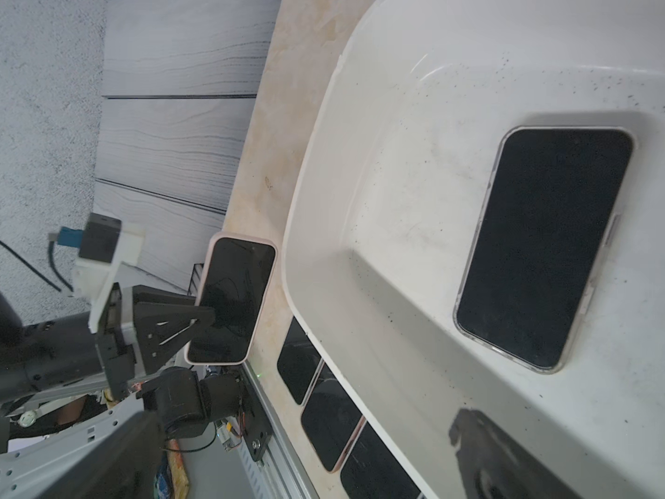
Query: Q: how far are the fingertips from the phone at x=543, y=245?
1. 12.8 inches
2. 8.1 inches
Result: 2. 8.1 inches
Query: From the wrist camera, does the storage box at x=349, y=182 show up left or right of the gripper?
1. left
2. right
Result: 2. right
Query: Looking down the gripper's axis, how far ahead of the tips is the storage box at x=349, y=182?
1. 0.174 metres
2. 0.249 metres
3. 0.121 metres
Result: 2. 0.249 metres
